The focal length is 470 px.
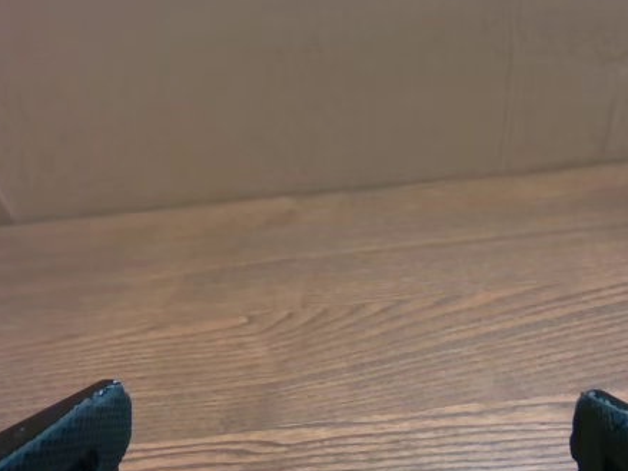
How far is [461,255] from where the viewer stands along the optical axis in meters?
0.450

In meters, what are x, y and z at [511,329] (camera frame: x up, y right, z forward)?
(-0.074, 0.154, 0.348)

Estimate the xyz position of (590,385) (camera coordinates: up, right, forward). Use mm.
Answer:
(-100, 184, 291)

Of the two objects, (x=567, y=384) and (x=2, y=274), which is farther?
(x=2, y=274)

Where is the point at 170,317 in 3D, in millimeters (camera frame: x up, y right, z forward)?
(-73, -126, 425)

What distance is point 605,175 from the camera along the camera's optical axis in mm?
570

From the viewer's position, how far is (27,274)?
0.533m

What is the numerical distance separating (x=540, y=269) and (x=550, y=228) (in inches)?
3.31

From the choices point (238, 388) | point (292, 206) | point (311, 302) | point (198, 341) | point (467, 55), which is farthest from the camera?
point (292, 206)

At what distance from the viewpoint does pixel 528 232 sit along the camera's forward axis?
0.472m

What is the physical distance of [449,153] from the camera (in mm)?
598

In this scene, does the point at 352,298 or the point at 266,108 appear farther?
the point at 266,108

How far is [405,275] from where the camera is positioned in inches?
17.03

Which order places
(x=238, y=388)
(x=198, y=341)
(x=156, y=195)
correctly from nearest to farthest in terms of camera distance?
(x=238, y=388) → (x=198, y=341) → (x=156, y=195)

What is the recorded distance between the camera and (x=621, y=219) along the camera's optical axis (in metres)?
0.470

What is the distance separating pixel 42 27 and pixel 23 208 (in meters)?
0.245

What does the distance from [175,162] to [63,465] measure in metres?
0.568

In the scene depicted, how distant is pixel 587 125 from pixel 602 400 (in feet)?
1.985

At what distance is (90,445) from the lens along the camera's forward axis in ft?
0.280

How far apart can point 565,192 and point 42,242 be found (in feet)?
2.117

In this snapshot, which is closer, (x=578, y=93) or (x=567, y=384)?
(x=567, y=384)

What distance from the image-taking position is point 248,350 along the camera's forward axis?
1.218 feet

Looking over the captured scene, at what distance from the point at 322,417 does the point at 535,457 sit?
13.1cm
